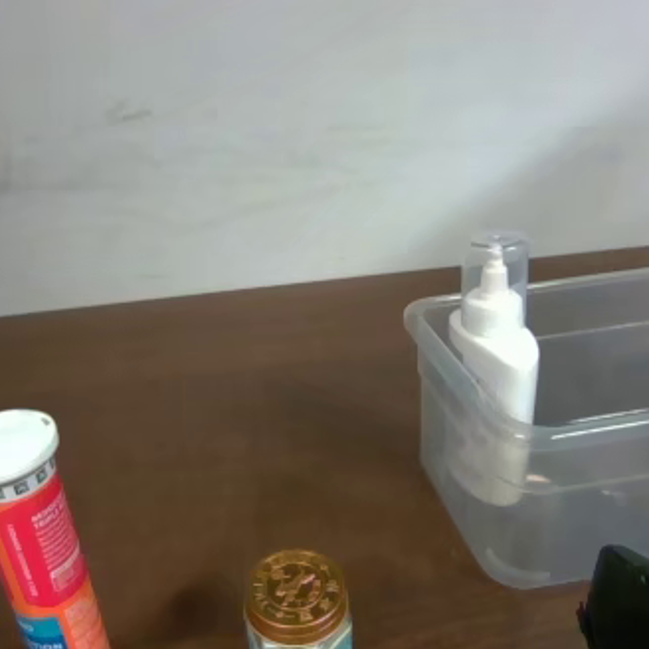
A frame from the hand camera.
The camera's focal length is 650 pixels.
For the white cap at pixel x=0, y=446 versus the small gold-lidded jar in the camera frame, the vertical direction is up.
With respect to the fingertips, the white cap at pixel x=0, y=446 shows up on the left side of the frame.
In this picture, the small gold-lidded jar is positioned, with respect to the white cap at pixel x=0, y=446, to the right.
